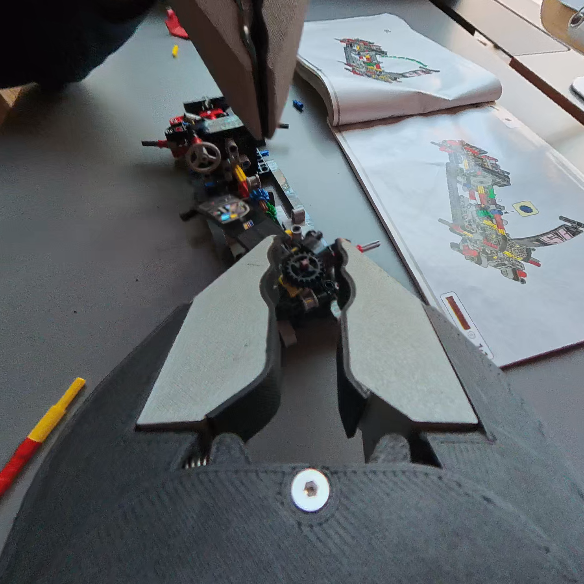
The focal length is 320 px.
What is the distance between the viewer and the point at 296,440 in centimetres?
16.4

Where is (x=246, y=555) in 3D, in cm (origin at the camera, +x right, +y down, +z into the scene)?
(-0.6, 3.5, 4.6)

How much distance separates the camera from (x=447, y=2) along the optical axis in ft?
1.549

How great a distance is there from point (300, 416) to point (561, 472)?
0.125 meters

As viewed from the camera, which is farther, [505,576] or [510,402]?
[510,402]

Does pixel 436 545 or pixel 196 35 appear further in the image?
pixel 196 35

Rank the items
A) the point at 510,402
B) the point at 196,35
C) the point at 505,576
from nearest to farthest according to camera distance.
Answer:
the point at 505,576 → the point at 510,402 → the point at 196,35

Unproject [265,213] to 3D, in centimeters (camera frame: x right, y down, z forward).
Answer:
(-1.5, -4.7, 18.3)

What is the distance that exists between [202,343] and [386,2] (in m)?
0.633

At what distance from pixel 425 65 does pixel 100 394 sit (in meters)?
0.439

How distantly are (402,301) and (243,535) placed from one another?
70 mm

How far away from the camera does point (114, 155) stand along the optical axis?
0.285 metres

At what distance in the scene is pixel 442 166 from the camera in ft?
0.859

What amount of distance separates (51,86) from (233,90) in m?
0.346

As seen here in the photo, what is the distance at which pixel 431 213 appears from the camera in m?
0.238

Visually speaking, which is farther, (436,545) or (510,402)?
(510,402)

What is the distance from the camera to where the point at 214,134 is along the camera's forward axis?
0.674ft

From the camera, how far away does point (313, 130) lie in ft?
0.976

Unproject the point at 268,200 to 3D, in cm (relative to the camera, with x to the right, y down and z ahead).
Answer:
(-1.4, -5.8, 19.4)

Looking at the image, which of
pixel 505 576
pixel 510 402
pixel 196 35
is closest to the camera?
pixel 505 576

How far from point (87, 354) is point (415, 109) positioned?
34.6 centimetres

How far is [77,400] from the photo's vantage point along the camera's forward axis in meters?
0.179

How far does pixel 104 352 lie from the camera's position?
192 mm
